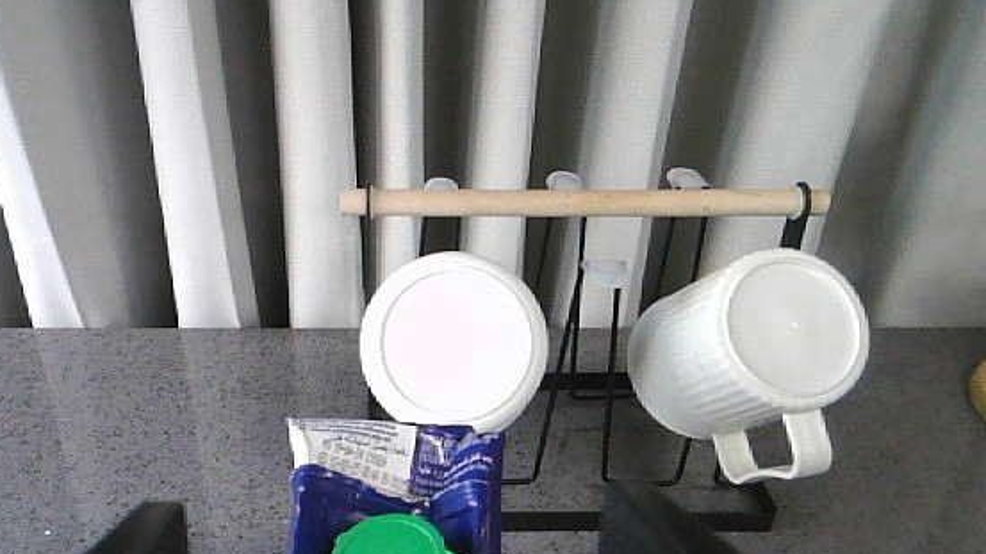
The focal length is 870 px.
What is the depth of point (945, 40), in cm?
57.1
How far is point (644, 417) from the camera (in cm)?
56.8
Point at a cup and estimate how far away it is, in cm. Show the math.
Location: (762, 342)
Endpoints: (709, 274), (814, 474)
Size in pixels = √((814 − 709)² + (474 − 274)²) = 226 px
Real size ≈ 10.1 cm
Depth = focal length × real size ÷ size in pixels = 870 × 10.1 ÷ 226 = 38.9 cm
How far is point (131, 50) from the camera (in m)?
0.571
